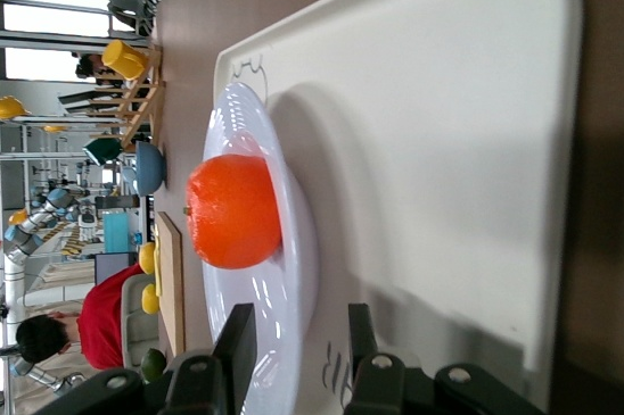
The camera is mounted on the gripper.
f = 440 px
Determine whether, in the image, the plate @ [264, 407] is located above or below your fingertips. In the image, the plate @ [264, 407] is below the fingertips.
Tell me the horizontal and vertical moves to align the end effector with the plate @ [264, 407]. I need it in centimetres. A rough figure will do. The move is 2 centimetres left and 7 centimetres down.
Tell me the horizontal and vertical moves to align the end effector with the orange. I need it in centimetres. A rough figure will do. The move is 5 centimetres left and 1 centimetre up.
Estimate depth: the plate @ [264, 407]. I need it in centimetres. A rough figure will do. Depth: 23 centimetres.
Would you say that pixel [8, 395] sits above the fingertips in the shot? No.
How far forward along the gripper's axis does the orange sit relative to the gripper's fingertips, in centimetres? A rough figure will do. 10 centimetres forward.
